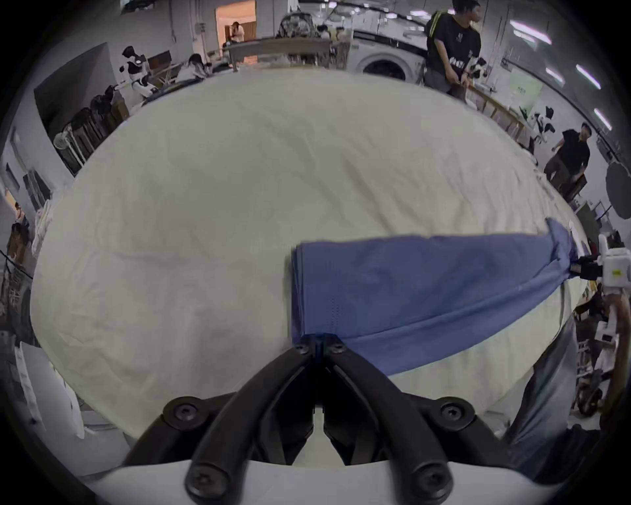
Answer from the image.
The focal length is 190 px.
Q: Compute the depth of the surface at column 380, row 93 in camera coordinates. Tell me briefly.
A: The estimated depth of the surface at column 380, row 93 from the camera is 31.0cm.
